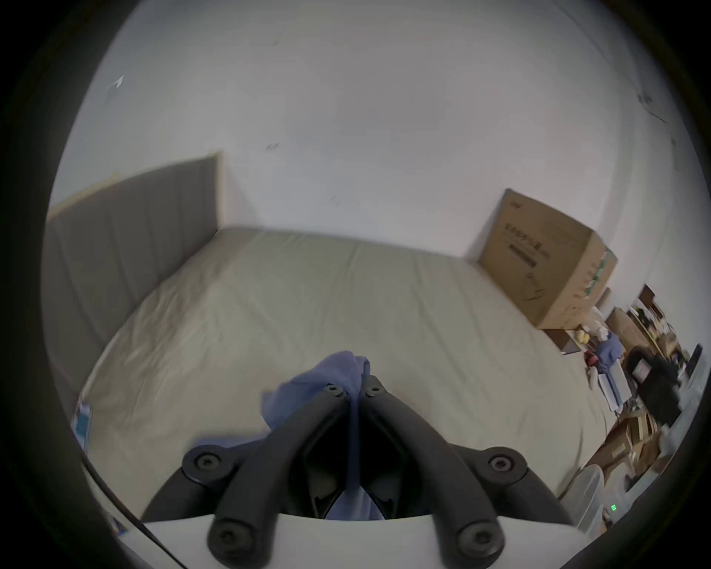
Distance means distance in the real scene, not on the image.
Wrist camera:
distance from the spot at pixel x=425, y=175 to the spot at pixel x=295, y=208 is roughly 64.6 cm
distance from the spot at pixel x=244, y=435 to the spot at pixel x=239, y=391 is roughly 8.8 cm
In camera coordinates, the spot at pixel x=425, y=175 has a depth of 88.7 cm.
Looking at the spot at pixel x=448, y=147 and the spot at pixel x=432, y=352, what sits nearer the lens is the spot at pixel x=432, y=352.
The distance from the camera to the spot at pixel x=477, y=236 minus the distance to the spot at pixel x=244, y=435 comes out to 82.9 cm.
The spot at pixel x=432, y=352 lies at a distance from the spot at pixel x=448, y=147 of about 91.6 cm.
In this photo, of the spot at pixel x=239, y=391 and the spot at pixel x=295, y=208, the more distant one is the spot at pixel x=295, y=208.
